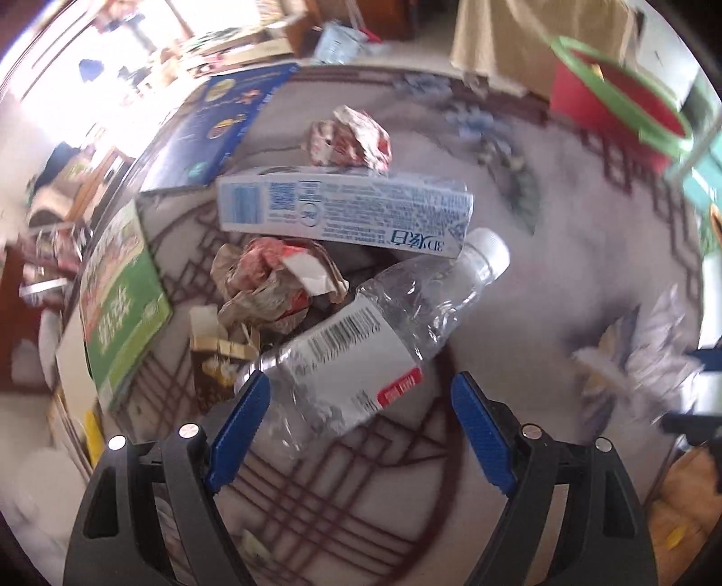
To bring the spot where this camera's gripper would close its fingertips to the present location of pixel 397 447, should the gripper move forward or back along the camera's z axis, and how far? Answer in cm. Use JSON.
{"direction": "forward", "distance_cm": 3.1}

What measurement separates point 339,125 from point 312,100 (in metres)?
0.17

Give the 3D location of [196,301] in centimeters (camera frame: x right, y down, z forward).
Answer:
(-15.0, -0.2, 22.0)

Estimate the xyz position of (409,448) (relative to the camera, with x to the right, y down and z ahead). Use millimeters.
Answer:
(31, 93, 159)

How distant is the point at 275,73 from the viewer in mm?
290

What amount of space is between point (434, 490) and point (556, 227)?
0.21 m

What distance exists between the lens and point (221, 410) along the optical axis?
8.4cm

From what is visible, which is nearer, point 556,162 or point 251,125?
point 556,162

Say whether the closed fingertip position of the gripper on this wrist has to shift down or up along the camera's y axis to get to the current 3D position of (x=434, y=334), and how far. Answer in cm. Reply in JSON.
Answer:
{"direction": "up", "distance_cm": 2.0}

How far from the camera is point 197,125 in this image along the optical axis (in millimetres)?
292

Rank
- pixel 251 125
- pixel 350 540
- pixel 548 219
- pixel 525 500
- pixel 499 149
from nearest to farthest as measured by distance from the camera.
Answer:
pixel 525 500
pixel 350 540
pixel 548 219
pixel 499 149
pixel 251 125

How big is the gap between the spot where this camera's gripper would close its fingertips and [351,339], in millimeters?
20

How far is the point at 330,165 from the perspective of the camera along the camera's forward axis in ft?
0.54

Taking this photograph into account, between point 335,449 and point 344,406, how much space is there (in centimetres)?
7.2

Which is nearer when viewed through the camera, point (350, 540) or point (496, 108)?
point (350, 540)

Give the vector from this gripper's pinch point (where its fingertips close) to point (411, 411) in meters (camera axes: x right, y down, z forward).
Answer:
(0.032, 0.034, 0.035)

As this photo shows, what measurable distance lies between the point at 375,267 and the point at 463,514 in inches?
7.38

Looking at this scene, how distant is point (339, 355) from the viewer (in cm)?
12.3

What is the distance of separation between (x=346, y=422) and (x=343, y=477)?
77 mm

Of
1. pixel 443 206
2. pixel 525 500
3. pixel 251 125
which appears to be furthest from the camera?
pixel 251 125

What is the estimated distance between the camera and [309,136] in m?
0.17

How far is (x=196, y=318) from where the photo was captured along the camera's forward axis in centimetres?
15.4

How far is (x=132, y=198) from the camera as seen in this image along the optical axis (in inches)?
11.91

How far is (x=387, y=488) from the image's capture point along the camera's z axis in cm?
15.5

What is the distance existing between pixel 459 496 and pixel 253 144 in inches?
14.87

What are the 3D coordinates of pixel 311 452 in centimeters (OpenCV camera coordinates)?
(-3.4, 10.3, 17.0)

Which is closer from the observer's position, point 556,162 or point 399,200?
point 399,200
